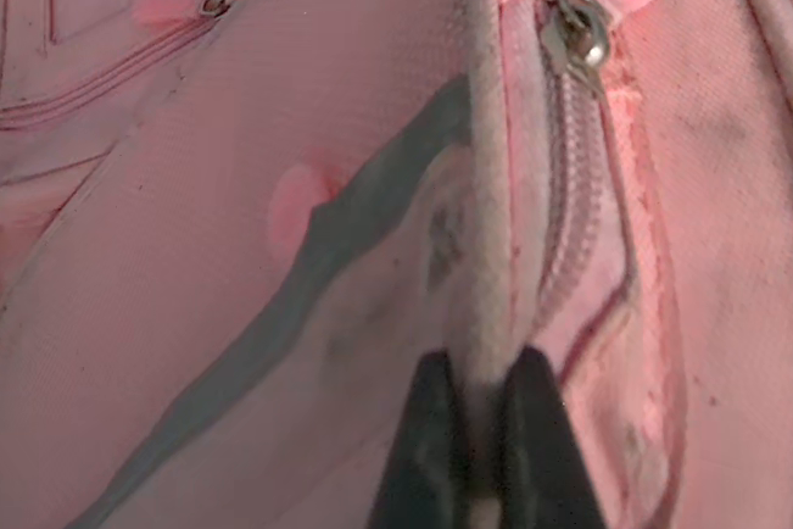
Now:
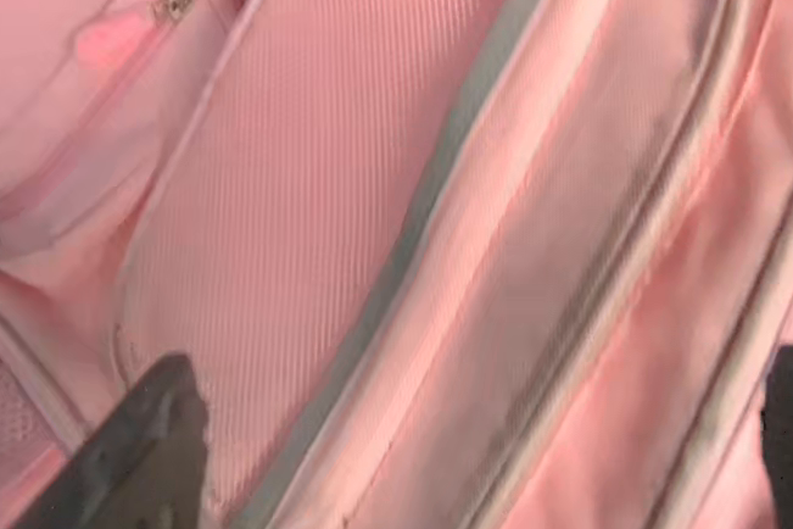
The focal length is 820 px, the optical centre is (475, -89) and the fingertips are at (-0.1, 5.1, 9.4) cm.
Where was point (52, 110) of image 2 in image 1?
[97, 47]
